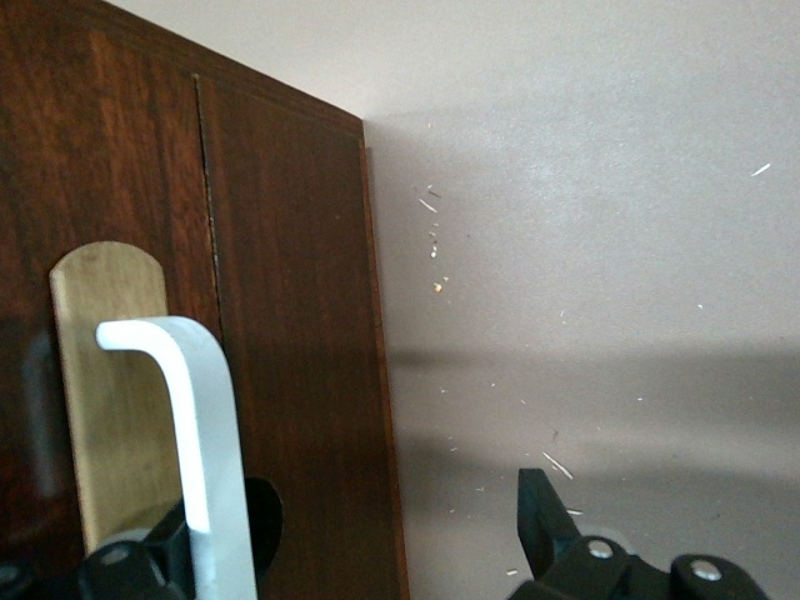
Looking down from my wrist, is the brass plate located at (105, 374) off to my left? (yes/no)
Yes
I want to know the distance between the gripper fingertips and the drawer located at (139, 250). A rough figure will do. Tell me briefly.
The drawer located at (139, 250) is located 4 inches from the end effector's fingertips.
